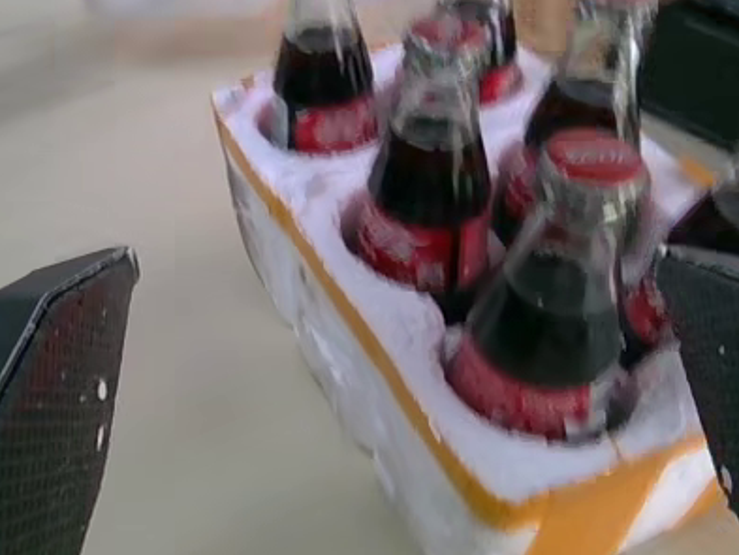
the surface at <64, 443> depth estimate - 73 millimeters
larger camera distance the bottles at <550, 288> or the surface at <309, 121> - the surface at <309, 121>
range the surface at <294, 10> to the bottles at <550, 288> - 171 millimeters
nearer item, the surface at <294, 10> vs the surface at <593, 341> - the surface at <593, 341>
camera depth of the surface at <467, 441> - 225 millimeters
camera-nearest of the surface at <469, 424> and the surface at <341, 320> - the surface at <469, 424>
distance from the surface at <467, 441> to the surface at <309, 121> - 162 millimeters
